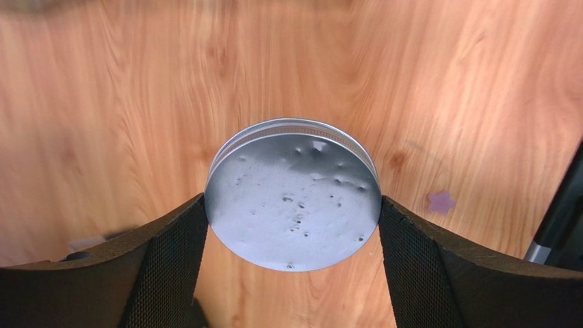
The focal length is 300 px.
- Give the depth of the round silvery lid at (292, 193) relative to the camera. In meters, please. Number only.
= 0.133
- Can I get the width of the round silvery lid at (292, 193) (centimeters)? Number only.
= 8.1
